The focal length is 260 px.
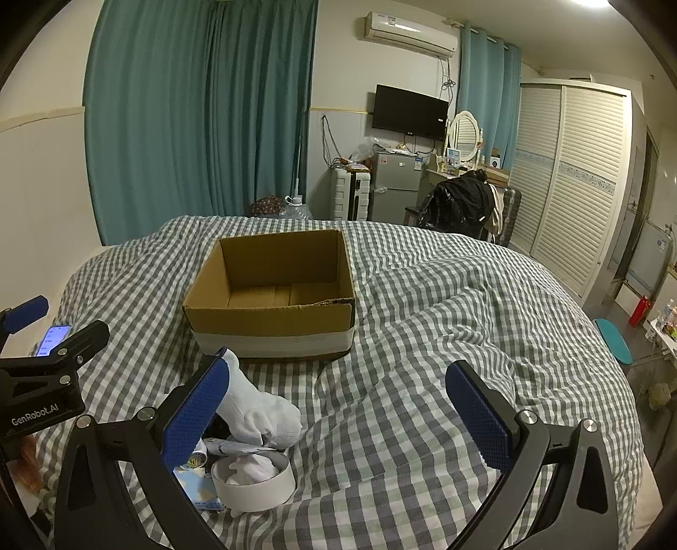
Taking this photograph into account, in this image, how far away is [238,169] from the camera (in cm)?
214.2

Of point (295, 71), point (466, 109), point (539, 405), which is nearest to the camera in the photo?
point (539, 405)

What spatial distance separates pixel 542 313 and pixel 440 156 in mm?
2250

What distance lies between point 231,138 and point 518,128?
307.3cm

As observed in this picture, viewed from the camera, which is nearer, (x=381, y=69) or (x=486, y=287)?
(x=486, y=287)

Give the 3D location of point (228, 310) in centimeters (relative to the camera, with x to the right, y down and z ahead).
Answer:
(-12.8, 3.1, 28.5)

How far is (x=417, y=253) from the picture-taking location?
63.5 cm

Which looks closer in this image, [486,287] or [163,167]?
[486,287]

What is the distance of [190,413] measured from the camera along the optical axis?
0.226 ft

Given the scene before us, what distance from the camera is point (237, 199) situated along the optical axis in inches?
90.31

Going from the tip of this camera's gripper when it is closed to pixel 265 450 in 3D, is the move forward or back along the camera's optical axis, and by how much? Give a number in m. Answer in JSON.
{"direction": "forward", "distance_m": 0.083}

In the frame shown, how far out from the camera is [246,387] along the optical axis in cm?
24.4

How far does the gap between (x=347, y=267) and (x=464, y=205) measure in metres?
1.289

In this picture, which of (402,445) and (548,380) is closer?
(402,445)

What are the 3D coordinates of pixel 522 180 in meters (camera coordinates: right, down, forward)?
(2.048, -1.143, 2.200)

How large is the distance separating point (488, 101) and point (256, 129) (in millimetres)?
2413

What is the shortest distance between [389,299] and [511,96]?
10.325ft

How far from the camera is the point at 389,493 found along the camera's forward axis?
0.133 metres

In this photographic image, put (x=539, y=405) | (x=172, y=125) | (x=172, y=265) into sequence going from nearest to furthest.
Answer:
1. (x=539, y=405)
2. (x=172, y=265)
3. (x=172, y=125)

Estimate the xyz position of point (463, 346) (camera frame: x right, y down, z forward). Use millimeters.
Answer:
(169, 85, 317)

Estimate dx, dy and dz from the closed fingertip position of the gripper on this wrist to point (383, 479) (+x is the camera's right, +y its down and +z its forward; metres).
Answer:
(0.031, 0.102, 0.015)

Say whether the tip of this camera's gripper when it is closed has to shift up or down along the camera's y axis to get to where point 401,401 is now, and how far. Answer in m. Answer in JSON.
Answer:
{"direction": "down", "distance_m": 0.075}

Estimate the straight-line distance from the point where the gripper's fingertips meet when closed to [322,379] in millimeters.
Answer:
224

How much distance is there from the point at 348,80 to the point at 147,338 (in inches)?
96.84

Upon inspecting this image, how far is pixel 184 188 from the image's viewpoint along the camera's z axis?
5.172ft

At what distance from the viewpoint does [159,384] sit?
10.94 inches

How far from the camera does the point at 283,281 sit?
0.488 m
